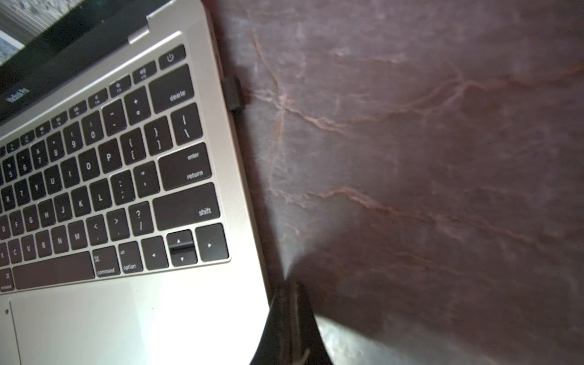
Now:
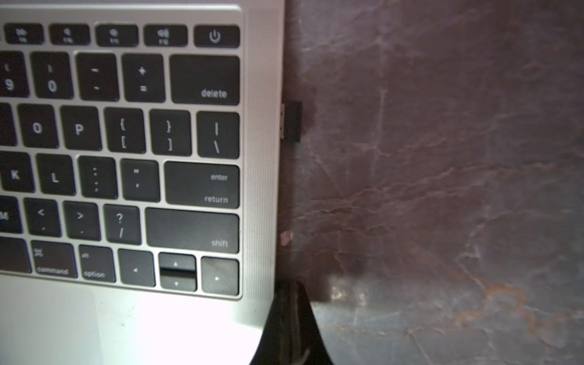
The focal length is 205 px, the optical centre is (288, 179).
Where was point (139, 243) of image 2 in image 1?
moved
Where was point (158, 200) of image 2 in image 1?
moved
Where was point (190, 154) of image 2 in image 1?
moved
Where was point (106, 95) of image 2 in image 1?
moved
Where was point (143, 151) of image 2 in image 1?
moved
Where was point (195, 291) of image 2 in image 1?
moved
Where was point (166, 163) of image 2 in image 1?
moved
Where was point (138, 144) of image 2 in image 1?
moved
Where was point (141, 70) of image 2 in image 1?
moved
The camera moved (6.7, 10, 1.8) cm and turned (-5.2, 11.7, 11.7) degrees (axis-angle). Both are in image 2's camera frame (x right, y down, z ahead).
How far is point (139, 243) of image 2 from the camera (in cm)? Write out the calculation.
In image 1: it moved, so can't triangulate
Depth ~ 8.8 cm
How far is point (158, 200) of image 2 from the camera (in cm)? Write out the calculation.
In image 1: it moved, so can't triangulate
Depth ~ 8.4 cm
